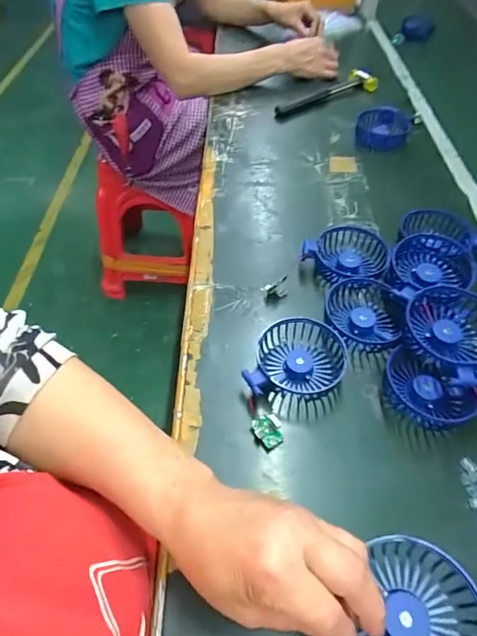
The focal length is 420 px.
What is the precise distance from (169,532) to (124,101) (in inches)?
34.77

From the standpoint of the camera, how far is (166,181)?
106.3 cm

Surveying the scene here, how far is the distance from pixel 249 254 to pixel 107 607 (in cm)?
40.7

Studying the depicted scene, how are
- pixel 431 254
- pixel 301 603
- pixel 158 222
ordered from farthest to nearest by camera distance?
pixel 158 222
pixel 431 254
pixel 301 603

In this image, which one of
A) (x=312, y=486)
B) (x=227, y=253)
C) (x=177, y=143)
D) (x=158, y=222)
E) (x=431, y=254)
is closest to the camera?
(x=312, y=486)

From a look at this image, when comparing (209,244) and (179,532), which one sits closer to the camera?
(179,532)

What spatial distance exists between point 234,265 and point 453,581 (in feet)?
1.247

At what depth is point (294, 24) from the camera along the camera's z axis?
95.4cm

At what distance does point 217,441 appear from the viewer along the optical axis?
0.398m

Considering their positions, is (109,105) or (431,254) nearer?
(431,254)

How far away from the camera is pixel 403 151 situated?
2.248 ft

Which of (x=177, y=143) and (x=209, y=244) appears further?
(x=177, y=143)

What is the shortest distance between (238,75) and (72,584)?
85.9cm

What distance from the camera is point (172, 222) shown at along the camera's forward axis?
5.061 ft

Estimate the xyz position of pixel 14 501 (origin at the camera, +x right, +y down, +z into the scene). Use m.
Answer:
(-0.121, 0.099, 0.226)

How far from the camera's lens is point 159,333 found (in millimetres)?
1329

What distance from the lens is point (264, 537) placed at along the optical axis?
23.8 cm

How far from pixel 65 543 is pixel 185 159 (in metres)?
0.935

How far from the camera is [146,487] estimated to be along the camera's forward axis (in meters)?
0.280

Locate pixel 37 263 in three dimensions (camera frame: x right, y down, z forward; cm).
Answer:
(-78.9, -21.1, 163.2)

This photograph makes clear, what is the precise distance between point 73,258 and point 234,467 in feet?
4.540

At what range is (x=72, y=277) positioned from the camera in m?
1.576

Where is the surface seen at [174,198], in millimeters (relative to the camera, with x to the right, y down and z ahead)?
(-172, -322, 1125)
